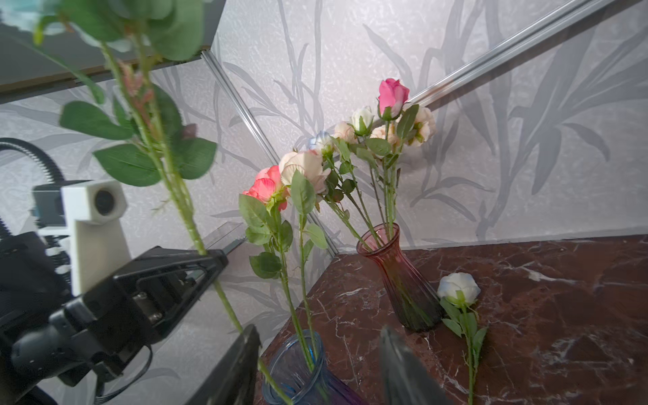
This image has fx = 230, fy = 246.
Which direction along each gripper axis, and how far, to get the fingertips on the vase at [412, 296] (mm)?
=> 207 mm to the right / 285 mm down / 278 mm forward
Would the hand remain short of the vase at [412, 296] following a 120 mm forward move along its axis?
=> yep
